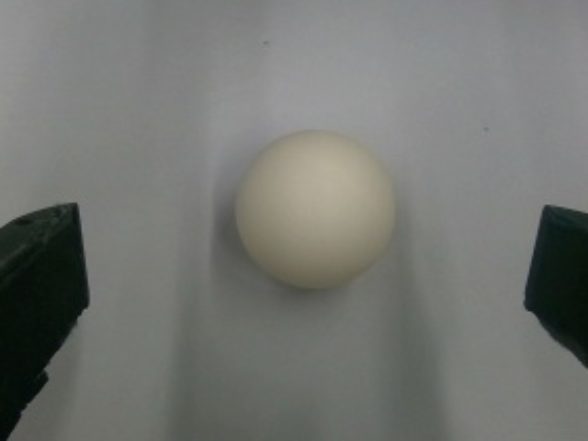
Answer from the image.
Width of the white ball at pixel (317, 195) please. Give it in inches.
Around 1.5 in.
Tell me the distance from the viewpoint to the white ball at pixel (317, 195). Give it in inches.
Around 4.1 in.
